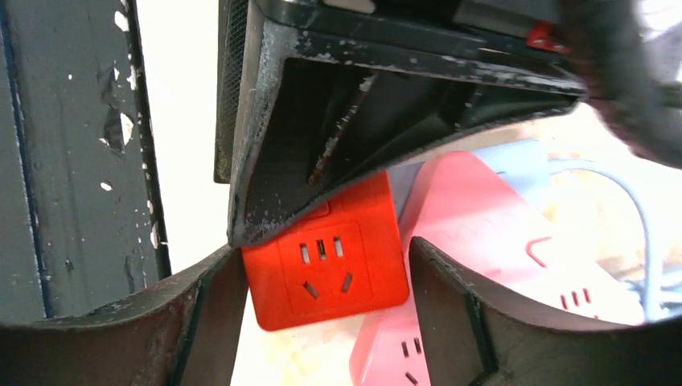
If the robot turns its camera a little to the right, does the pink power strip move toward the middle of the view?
Yes

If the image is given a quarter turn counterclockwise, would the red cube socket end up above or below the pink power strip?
Below

